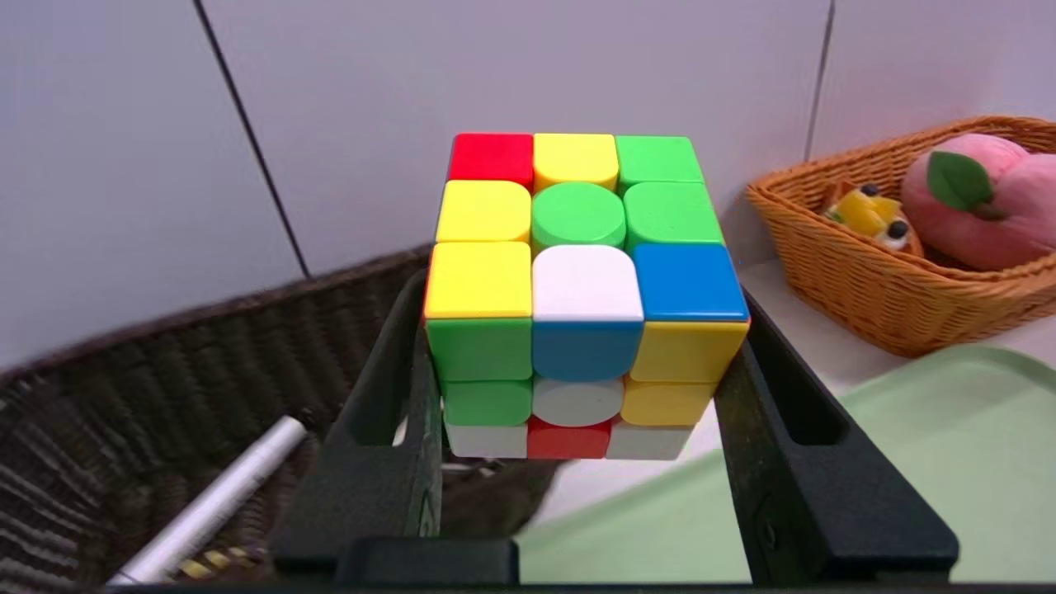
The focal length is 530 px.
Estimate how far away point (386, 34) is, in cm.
29.9
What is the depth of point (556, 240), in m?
0.102
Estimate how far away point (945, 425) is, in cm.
30.8
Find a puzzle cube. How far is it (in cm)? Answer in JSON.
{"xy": [578, 280], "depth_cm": 9.4}
